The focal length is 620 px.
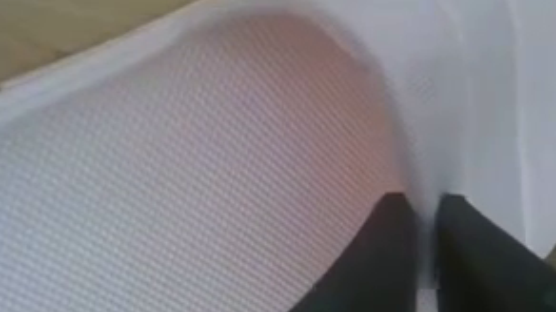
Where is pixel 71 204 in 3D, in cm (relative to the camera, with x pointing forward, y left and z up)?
(14.1, 4.3, -1.0)

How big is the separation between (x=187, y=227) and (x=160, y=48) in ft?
0.140

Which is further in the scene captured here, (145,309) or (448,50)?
(145,309)

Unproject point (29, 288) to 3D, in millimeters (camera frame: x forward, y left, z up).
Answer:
(140, 51, -27)

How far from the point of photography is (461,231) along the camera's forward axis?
0.082m

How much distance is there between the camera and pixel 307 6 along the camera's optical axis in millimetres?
128

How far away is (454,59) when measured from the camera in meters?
0.131

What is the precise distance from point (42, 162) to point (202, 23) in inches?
1.77

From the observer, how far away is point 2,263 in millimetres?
137

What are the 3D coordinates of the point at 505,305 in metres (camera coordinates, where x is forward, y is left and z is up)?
(0.065, -0.025, -0.016)

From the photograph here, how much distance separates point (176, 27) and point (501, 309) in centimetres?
10.1

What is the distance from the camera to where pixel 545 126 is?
0.156m

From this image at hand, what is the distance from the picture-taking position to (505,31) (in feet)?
0.477

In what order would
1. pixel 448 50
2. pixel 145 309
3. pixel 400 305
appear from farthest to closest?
pixel 145 309 → pixel 448 50 → pixel 400 305

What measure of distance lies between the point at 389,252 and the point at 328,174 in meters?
0.082

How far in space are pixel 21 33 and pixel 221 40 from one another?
0.041 metres

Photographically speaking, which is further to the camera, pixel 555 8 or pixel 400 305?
pixel 555 8

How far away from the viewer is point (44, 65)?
0.449 feet

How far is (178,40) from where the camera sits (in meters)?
0.143

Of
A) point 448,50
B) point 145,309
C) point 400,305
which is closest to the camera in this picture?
point 400,305

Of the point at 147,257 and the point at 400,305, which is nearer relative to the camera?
the point at 400,305

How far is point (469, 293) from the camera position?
0.078 m

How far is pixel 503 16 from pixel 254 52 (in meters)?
0.062
